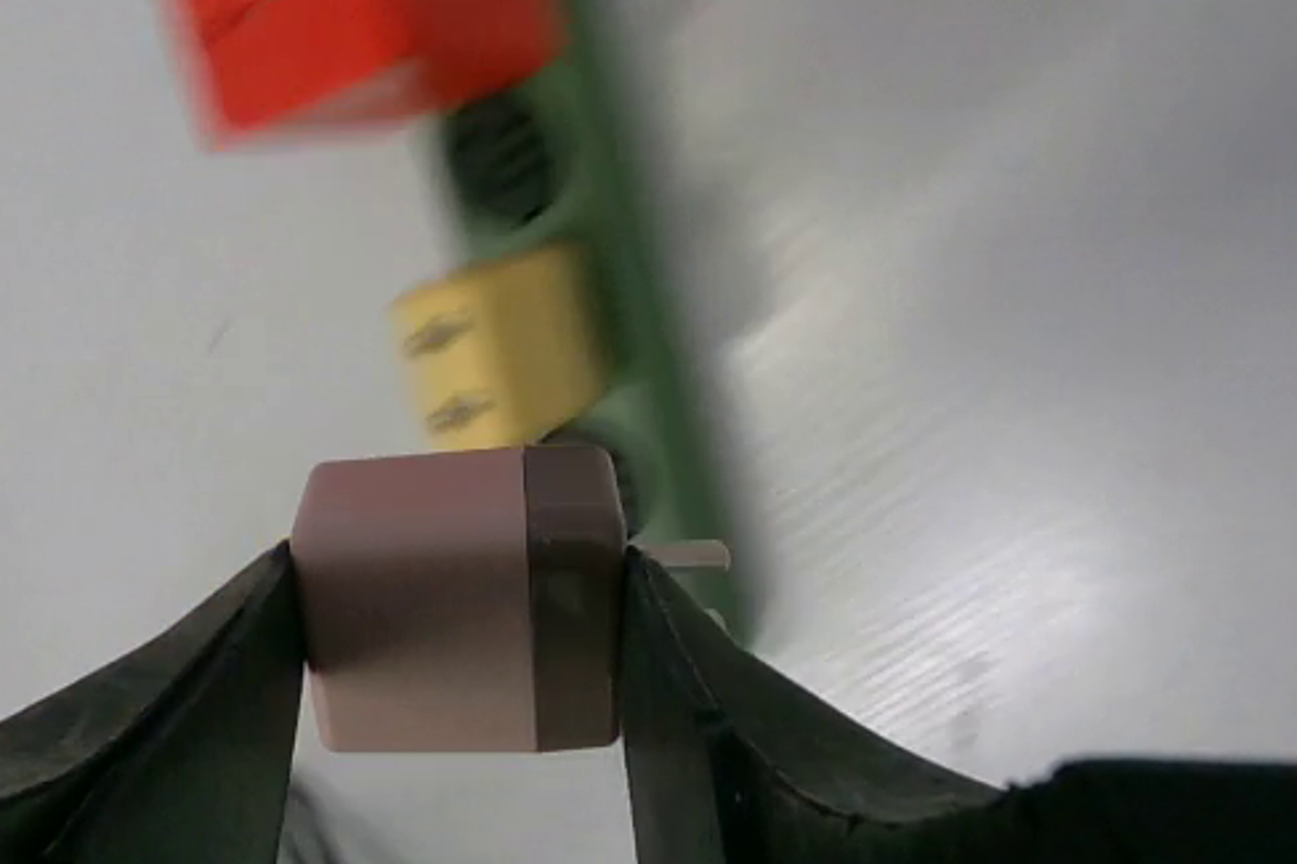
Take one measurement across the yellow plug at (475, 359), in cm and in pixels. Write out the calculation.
Real size ≈ 4.6 cm
Endpoints: (411, 377), (593, 328)
Apparent size = √((593 - 411)² + (377 - 328)²) = 188 px
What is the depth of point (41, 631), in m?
0.53
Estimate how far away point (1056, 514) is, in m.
0.25
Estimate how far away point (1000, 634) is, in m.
0.26
